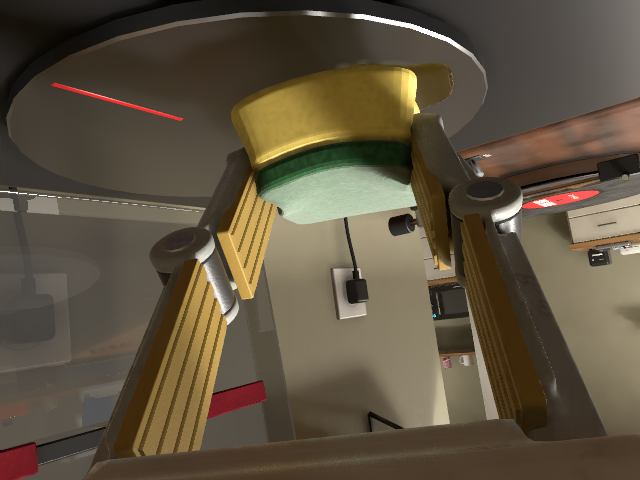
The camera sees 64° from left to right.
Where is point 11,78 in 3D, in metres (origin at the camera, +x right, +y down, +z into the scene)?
(-0.122, -0.064, 0.202)

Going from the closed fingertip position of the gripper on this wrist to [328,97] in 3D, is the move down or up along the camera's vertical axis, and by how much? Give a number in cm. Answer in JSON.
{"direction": "up", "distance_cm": 2.6}

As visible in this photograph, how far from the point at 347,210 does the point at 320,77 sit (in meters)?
0.080

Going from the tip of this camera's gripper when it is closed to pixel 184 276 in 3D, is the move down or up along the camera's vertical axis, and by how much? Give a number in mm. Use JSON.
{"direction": "down", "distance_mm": 27}

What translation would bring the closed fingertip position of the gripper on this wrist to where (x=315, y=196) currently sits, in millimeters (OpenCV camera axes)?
(-7, 2, 18)

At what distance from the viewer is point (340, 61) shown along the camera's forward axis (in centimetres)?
20.3

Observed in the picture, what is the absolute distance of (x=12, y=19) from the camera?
0.547 ft

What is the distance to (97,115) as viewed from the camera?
8.76 inches

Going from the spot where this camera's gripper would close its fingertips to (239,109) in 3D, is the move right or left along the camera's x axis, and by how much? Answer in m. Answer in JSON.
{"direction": "left", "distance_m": 0.031}

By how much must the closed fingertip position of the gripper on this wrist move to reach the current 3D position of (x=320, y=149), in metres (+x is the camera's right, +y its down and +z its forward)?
(-0.005, -0.010, -0.013)

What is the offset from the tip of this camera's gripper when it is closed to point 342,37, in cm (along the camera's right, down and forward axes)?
(0.3, -5.5, 1.4)

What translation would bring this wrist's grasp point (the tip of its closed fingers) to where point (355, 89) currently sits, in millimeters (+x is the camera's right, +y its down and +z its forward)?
(5, -28, -13)

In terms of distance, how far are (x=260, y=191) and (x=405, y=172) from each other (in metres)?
0.046

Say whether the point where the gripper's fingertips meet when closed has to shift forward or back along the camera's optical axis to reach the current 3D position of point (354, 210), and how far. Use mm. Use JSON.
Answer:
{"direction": "forward", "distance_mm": 62}

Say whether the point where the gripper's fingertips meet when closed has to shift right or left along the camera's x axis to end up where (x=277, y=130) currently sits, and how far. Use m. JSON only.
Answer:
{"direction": "left", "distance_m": 0.019}

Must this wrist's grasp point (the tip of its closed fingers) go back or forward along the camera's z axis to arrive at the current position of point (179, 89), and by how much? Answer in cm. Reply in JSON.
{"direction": "forward", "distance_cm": 3.7}

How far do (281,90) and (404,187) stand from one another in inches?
2.18

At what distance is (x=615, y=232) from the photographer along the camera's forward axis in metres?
3.343

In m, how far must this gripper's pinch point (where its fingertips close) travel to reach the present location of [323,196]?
0.022

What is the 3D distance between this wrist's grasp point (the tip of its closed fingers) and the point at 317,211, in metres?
0.050
